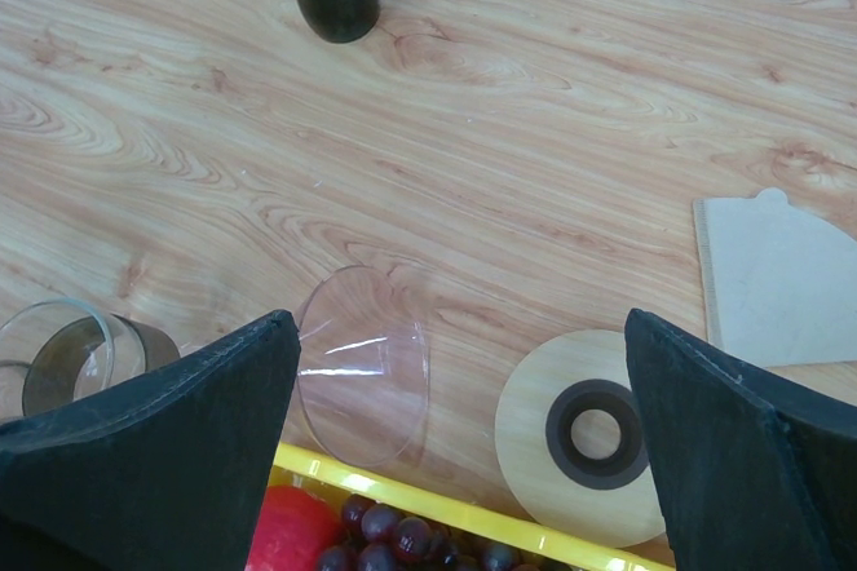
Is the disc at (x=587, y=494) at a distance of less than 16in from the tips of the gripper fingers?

Yes

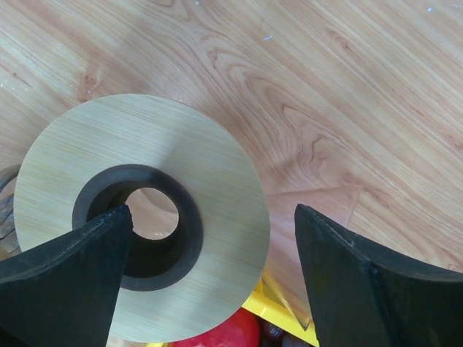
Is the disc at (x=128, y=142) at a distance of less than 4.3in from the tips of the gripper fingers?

Yes

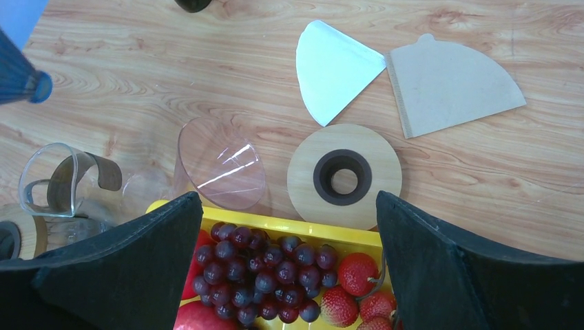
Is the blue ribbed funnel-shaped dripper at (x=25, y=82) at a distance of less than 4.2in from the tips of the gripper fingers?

No

